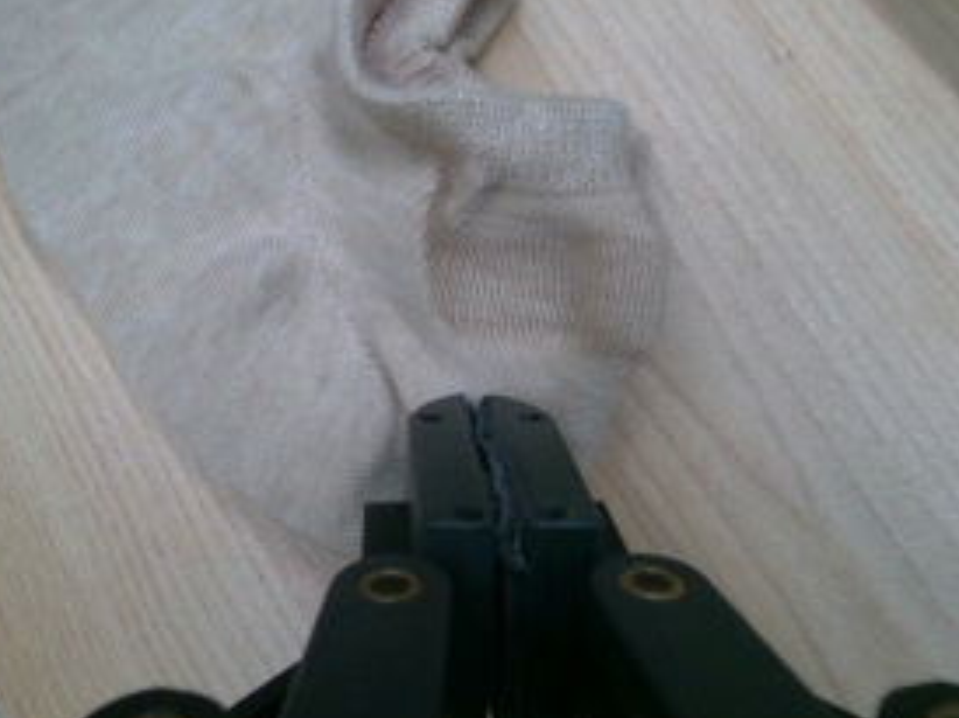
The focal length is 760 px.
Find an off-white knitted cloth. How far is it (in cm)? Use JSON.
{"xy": [348, 232], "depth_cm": 11.5}
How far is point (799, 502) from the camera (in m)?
0.108
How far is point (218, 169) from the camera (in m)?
0.126
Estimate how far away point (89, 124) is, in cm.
13.1
